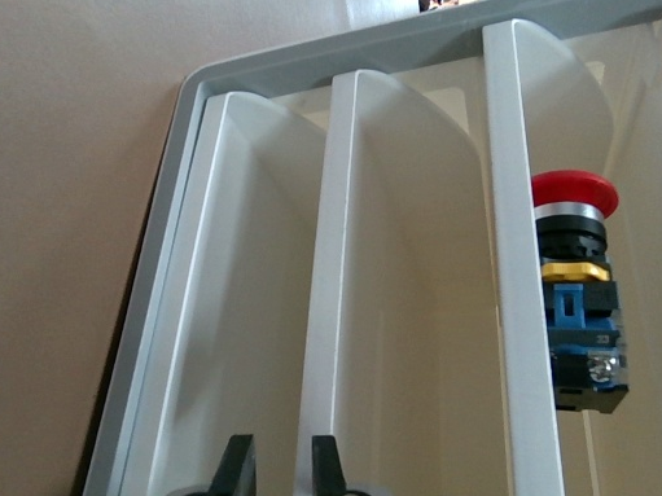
Question: How far is the point at [376, 477] away from the point at [289, 214]? (Unit: cm) Digits only.
Answer: 15.2

Question: For the log: distance between the point at [77, 219] and the point at [174, 73]? (Unit: cm) Digits only.
Answer: 10.6

Question: Find the distance between the point at [376, 477] and the camera. (Unit: cm) Digits only.
Answer: 22.3

